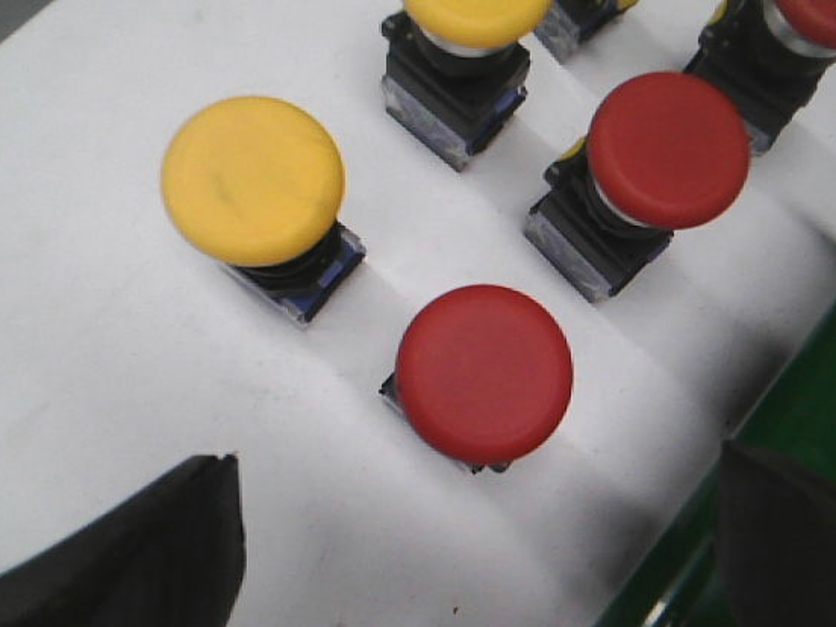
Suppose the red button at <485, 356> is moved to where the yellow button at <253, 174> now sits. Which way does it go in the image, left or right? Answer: left
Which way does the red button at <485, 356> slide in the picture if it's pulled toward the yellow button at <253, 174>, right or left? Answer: left
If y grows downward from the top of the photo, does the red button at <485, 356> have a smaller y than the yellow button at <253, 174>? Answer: no
